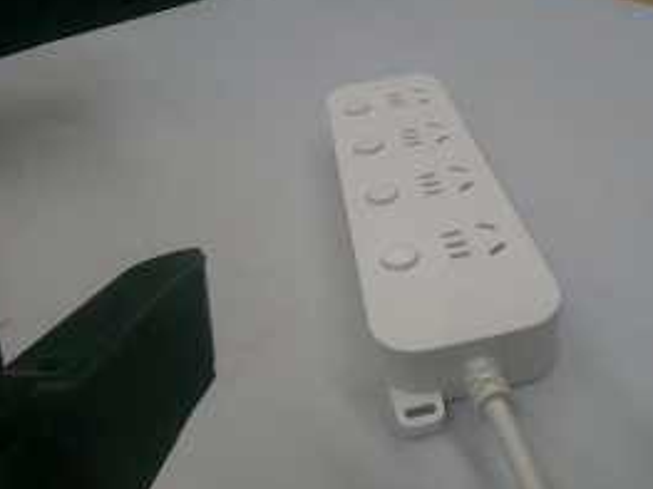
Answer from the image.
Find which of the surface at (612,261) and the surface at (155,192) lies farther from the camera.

The surface at (155,192)

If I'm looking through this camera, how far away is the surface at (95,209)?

32.4 centimeters

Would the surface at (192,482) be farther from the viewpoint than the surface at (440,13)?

No

